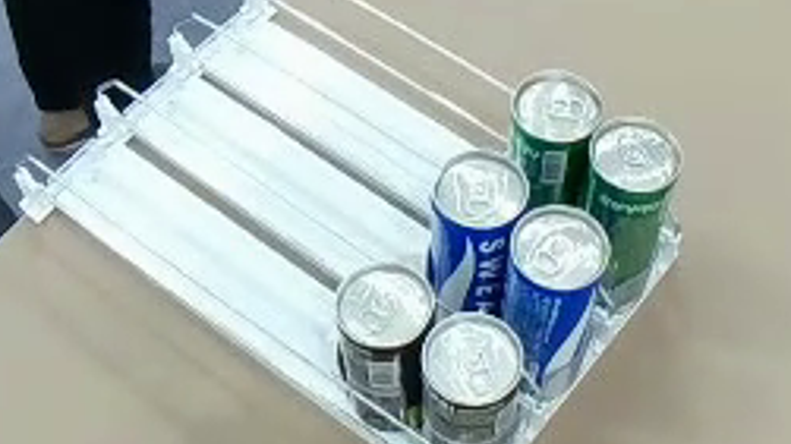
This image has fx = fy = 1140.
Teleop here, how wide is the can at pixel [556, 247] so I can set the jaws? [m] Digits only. 0.045
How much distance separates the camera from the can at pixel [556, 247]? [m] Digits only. 0.584
